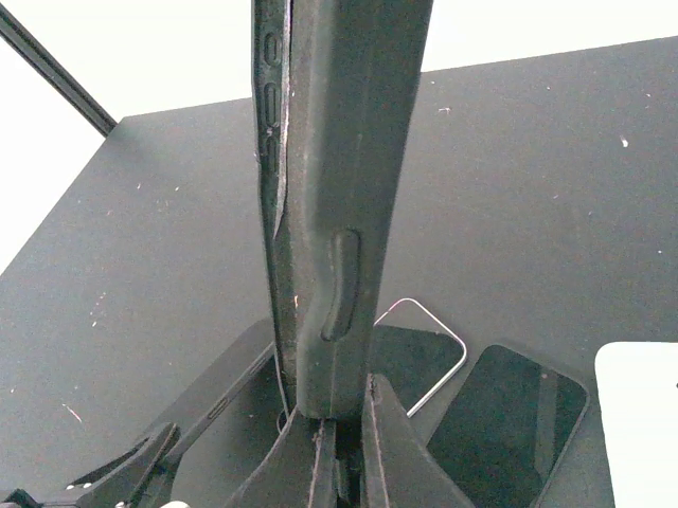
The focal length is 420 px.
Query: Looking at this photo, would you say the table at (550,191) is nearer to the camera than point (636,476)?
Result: nope
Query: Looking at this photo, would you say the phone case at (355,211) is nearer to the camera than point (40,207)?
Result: yep
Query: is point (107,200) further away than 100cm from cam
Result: nope
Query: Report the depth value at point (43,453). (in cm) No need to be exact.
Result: approximately 40cm
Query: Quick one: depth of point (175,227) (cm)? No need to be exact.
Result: approximately 52cm
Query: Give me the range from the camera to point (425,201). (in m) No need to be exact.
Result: approximately 0.40m
